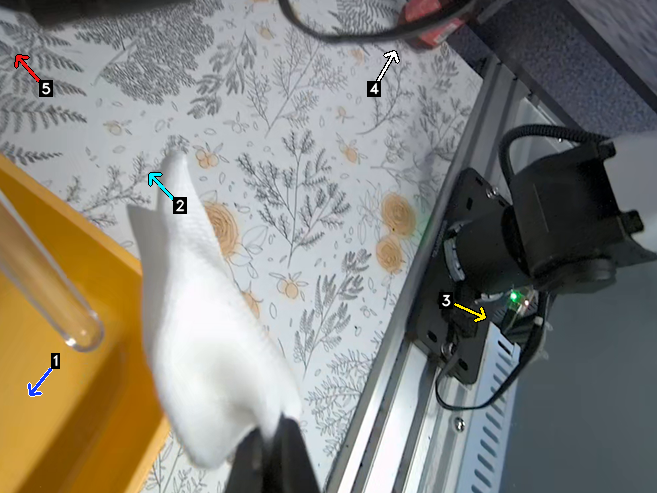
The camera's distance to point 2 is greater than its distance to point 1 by three inches.
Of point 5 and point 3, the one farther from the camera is point 3.
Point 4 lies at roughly nineteen inches from the camera.
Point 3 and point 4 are eleven inches apart.
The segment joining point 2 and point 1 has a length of six inches.
